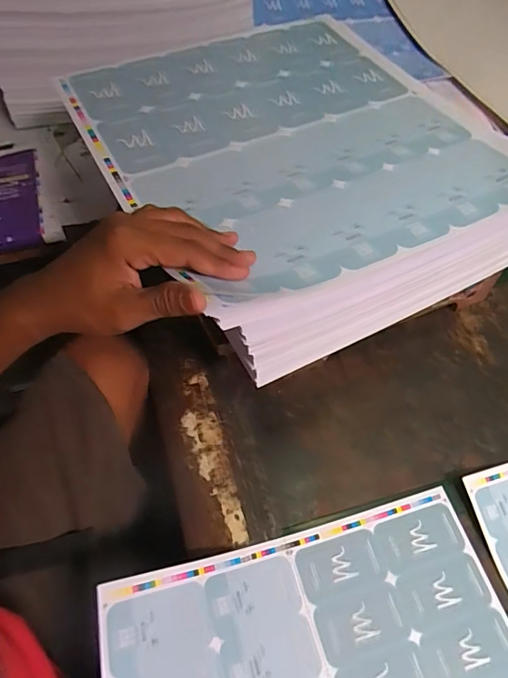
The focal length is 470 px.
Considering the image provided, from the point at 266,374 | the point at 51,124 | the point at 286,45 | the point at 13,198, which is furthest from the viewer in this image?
the point at 51,124

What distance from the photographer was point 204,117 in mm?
493

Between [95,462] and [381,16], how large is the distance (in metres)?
0.94

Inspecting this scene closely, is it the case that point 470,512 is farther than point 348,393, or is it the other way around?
point 348,393

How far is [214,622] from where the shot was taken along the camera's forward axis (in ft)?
1.42

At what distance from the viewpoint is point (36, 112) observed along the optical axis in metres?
0.73

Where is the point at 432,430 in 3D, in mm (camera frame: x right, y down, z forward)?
(226, 117, 586)

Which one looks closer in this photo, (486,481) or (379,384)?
(486,481)

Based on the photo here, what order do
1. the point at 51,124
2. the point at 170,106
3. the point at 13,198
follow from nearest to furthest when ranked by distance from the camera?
the point at 170,106 < the point at 13,198 < the point at 51,124

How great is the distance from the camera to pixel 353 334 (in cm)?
48.6

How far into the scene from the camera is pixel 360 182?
431 mm

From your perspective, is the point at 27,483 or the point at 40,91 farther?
the point at 40,91

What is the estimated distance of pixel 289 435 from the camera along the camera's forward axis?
1.887 ft

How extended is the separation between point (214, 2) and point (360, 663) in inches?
31.96

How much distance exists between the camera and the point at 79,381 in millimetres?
505

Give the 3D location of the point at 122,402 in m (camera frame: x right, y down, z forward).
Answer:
(-0.148, 0.073, 0.541)

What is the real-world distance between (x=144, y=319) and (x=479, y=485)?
43.3cm

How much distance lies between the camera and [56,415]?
50.1 cm

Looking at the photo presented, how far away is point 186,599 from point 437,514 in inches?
11.39

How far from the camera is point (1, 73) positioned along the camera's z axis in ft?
2.25

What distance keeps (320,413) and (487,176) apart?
32.0cm

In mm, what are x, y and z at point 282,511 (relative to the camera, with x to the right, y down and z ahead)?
(32, 192, 518)

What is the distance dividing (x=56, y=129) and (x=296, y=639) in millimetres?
759
